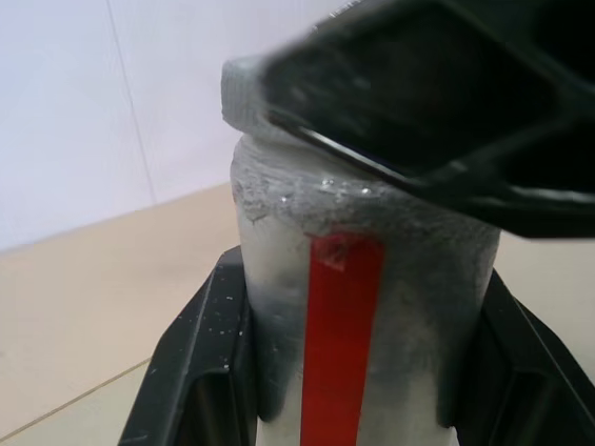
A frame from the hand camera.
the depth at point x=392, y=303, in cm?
Approximately 5.7 cm.
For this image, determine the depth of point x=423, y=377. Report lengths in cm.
Approximately 6.4 cm.
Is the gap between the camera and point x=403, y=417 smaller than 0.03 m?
Nope.
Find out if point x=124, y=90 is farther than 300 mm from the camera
Yep.
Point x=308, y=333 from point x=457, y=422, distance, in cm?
Approximately 3.4 cm.
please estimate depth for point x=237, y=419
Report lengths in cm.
Approximately 6.1 cm.
